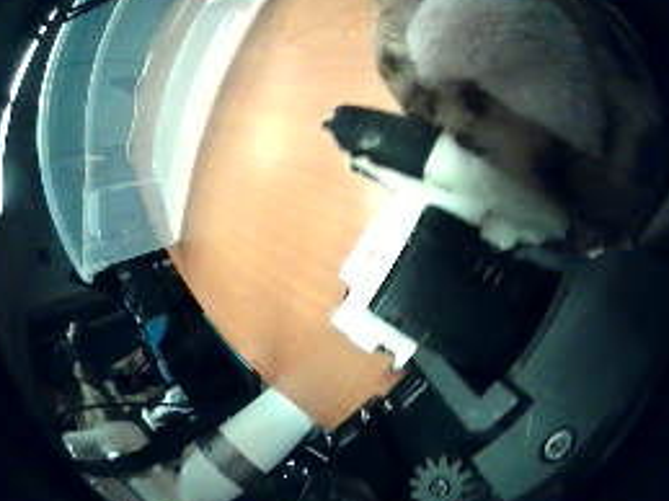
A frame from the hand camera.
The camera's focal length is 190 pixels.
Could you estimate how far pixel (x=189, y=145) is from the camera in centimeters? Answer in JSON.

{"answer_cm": 17.2}

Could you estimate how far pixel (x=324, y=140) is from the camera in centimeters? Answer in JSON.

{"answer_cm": 9.2}

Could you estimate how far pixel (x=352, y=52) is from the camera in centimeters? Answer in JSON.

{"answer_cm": 6.7}

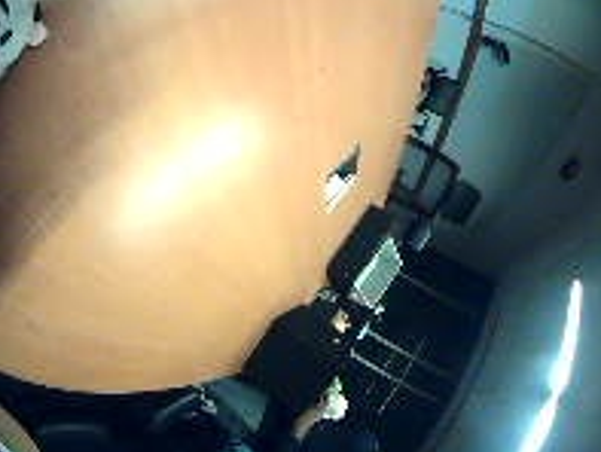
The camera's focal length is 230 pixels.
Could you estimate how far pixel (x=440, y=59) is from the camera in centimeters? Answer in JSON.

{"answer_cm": 159.6}

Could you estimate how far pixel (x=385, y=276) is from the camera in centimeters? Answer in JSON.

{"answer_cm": 117.2}

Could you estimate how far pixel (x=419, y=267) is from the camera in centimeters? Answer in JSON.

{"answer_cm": 381.8}

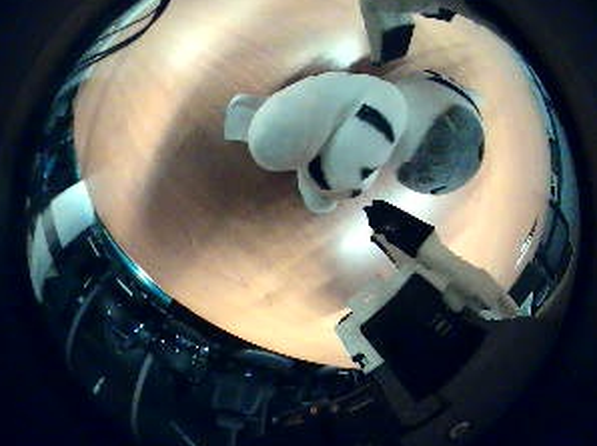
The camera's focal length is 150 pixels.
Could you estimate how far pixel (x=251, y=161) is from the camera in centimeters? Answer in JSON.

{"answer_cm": 8.4}

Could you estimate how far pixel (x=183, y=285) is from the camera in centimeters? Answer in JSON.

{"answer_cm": 14.5}

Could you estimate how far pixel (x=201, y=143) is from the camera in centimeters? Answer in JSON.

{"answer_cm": 7.7}

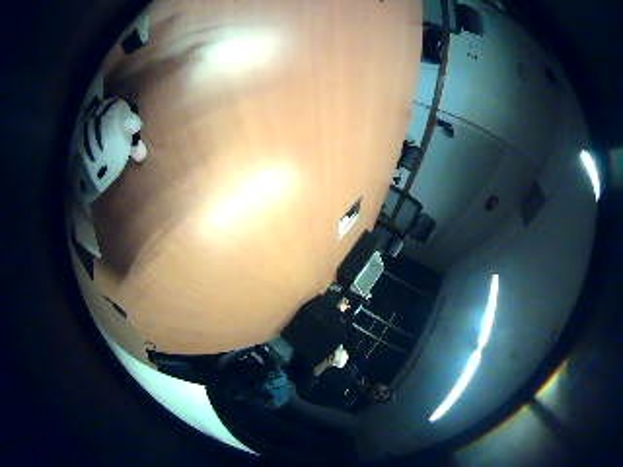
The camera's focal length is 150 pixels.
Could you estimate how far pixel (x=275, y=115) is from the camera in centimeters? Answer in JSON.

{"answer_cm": 14.8}

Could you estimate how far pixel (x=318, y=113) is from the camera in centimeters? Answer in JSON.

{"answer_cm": 20.0}

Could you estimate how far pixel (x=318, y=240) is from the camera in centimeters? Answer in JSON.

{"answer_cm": 42.2}

